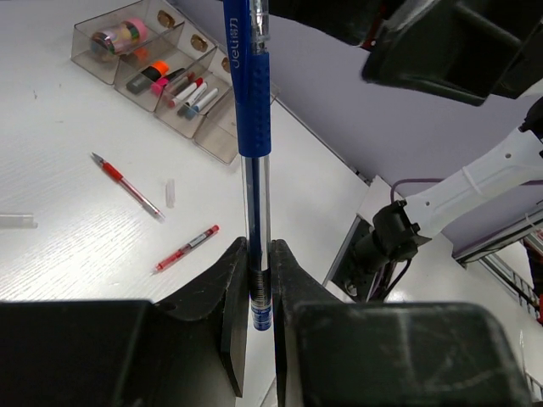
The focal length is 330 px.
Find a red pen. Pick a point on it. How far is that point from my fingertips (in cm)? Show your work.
Where the fingertips would meet: at (260, 244), depth ≈ 14.9 cm
Red pen: at (108, 169), depth ≈ 45.2 cm
Forward = object depth − fingertip depth = 45.2 − 14.9 = 30.3 cm
Right of the fingertips ≈ -22.1 cm
Down from the fingertips ≈ -7.0 cm
Straight-line distance = √(forward² + right² + down²) = √(30.3² + (-22.1)² + (-7.0)²) = 38.2 cm
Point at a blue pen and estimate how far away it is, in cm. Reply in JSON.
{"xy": [246, 16], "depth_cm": 8.1}
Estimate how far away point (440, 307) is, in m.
0.034
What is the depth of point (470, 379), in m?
0.029
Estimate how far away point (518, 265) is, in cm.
100.0
